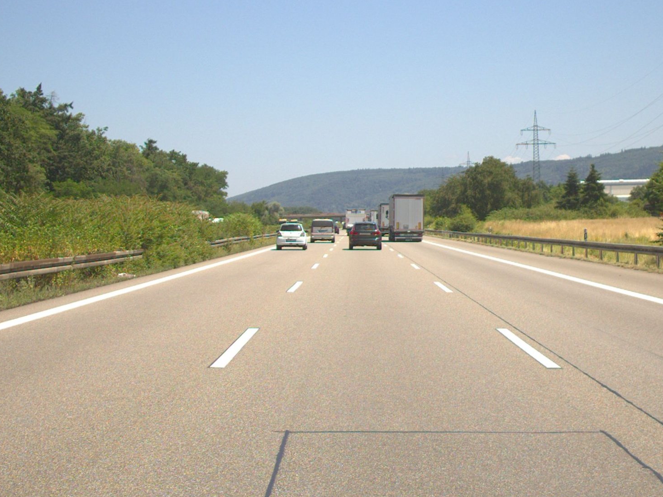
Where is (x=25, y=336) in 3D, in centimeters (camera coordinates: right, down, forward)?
(-398, 113, 2032)

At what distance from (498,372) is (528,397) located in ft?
7.09

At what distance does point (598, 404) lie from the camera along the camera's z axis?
43.1ft

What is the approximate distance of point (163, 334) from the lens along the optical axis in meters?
20.6

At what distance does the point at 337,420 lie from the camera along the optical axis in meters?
12.0

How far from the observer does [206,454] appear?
1027 cm

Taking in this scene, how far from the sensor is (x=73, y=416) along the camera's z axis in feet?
39.7

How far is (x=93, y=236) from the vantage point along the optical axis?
37.7 meters

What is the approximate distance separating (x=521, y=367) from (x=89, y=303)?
13573 mm

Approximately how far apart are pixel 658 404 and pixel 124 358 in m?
6.52

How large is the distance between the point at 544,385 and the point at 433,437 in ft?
12.4

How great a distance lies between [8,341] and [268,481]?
11088 millimetres

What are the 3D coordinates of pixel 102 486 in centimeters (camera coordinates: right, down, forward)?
(-131, 135, 892)

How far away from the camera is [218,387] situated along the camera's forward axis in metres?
14.3

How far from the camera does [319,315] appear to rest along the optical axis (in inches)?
993

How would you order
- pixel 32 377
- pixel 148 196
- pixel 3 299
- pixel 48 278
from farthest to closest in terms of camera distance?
pixel 148 196 → pixel 48 278 → pixel 3 299 → pixel 32 377

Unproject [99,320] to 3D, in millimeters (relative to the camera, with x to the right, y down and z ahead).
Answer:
(-3528, 1086, 23656)

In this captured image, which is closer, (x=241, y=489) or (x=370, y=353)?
(x=241, y=489)

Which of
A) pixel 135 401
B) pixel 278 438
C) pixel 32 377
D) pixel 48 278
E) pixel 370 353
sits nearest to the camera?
pixel 278 438

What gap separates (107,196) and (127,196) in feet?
8.52

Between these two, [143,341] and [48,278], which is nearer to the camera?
[143,341]

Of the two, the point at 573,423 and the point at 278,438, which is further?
the point at 573,423

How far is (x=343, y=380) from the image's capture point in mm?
14962
